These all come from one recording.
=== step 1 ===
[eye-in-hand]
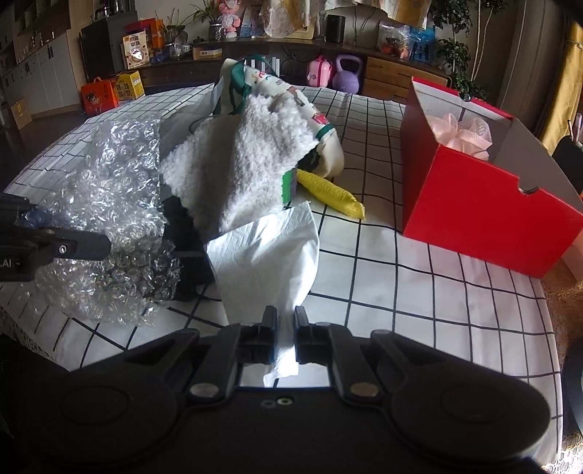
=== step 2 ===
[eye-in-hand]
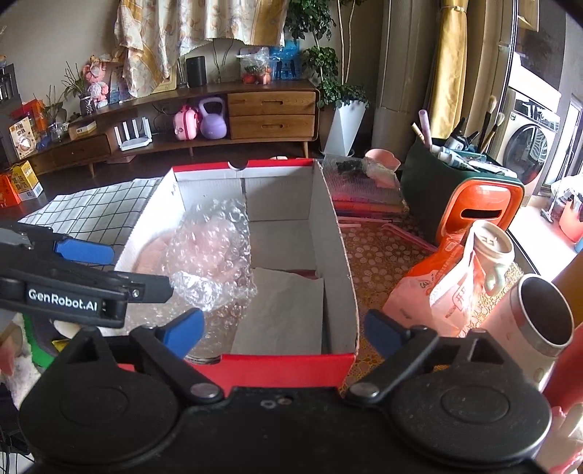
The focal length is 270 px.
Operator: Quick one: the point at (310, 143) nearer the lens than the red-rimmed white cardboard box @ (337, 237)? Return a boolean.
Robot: false
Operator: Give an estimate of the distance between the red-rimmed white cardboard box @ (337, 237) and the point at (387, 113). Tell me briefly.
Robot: roughly 1479 mm
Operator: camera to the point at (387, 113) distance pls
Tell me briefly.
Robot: Somewhere near 1379 mm.
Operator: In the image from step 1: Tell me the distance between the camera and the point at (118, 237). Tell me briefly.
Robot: Approximately 147 mm.
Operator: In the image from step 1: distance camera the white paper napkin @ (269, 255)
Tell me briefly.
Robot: Looks like 166 mm.
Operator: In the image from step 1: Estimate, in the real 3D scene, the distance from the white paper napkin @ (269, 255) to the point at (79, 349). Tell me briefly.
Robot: Approximately 174 mm.
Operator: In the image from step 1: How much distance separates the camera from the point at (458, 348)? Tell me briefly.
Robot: 175 mm or so.
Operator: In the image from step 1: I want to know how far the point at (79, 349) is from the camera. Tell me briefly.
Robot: Roughly 160 mm from the viewpoint.
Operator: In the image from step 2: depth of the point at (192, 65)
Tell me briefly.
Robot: Roughly 1332 mm from the viewpoint.
